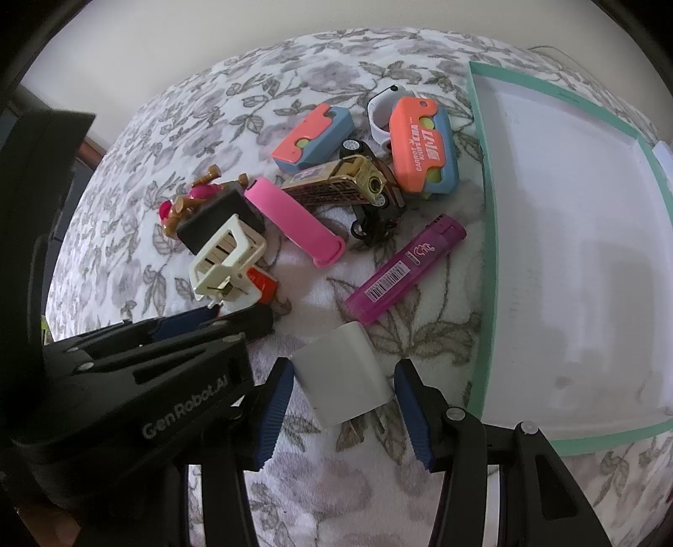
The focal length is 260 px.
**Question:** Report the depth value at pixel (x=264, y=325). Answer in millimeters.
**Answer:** 148 millimeters

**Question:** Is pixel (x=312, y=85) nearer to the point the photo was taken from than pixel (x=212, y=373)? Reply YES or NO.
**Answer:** NO

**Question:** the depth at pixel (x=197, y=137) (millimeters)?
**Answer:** 247 millimeters

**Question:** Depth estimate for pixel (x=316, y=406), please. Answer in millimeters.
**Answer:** 119 millimeters

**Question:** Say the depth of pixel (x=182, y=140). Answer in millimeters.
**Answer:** 260 millimeters

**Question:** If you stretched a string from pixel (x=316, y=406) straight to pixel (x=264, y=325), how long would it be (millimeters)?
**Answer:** 57 millimeters

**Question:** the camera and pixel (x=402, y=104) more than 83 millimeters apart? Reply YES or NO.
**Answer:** YES

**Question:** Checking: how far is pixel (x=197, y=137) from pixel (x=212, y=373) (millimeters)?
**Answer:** 326 millimeters

